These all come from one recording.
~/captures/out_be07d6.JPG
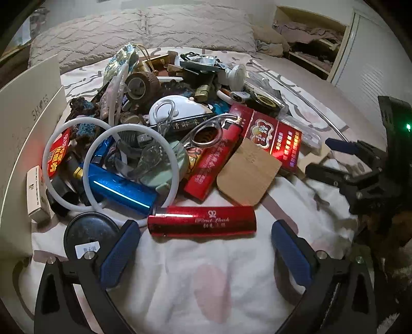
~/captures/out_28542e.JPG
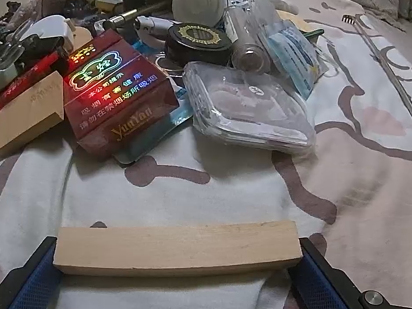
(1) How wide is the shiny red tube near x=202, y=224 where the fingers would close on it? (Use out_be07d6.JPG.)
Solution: 2.3 centimeters.
